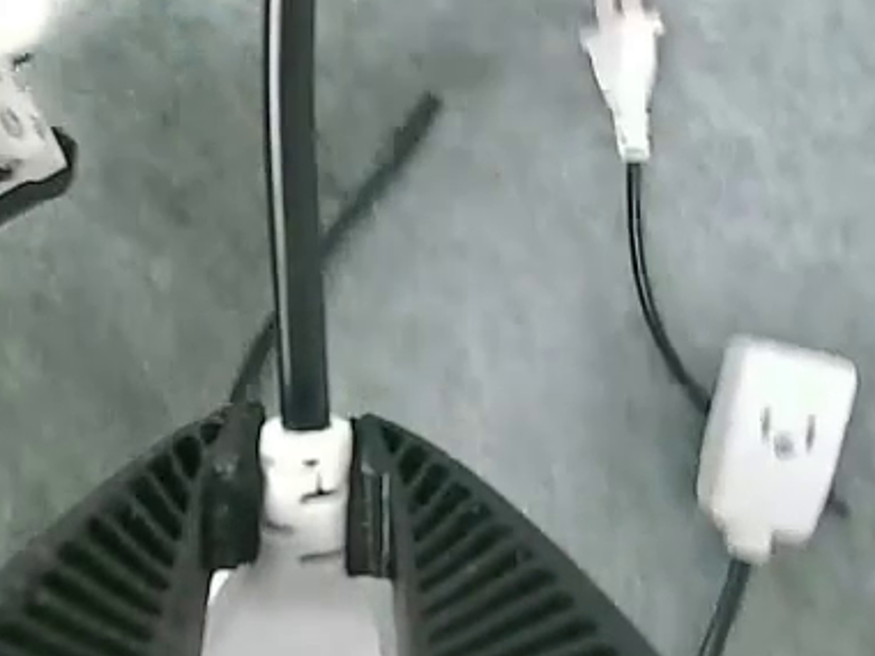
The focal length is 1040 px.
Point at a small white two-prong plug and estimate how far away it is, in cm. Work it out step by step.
Pixel: (620, 49)
Edges: (590, 61), (657, 68)
Apparent span = sqrt((657 - 590)^2 + (68 - 61)^2) = 67 px
Actual span: about 1.9 cm
Depth = focal length * actual span / apparent span = 1040 * 1.9 / 67 = 29.5 cm
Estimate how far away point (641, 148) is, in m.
0.298
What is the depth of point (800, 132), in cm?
31.8
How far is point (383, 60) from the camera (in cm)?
30.1
